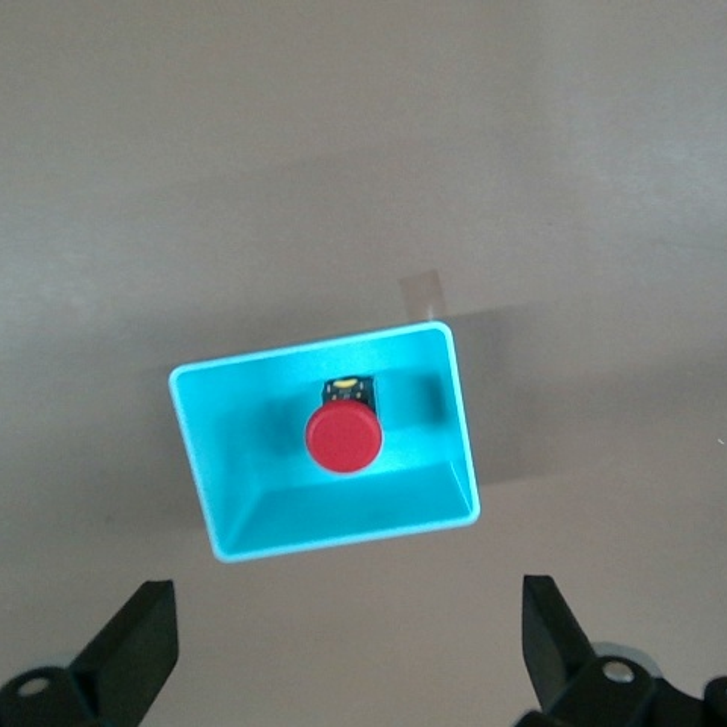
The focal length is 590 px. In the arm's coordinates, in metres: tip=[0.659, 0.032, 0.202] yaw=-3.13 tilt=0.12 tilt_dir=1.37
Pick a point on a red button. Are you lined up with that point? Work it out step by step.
Red button: at (343, 438)
Where the gripper would land: (375, 442)
Error right in the image: about -0.016 m
Error up in the image: about 0.002 m
Image right, in the arm's axes = (cos(yaw), sin(yaw)) = (cos(-3.13), sin(-3.13)) = (-1.000, -0.012)
Image up, in the arm's axes = (-sin(yaw), cos(yaw)) = (0.012, -1.000)
Move = error right * image right + error up * image up = -0.016 * (-1.000, -0.012) + 0.002 * (0.012, -1.000) = (0.016, -0.002) m
New position = tip + move = (0.659, 0.032) + (0.016, -0.002) = (0.675, 0.030) m
Distance to move = sqrt(0.016^2 + (-0.002)^2) = 0.016 m
Lined up (within 0.02 m)? 0.016 < 0.02, so yes
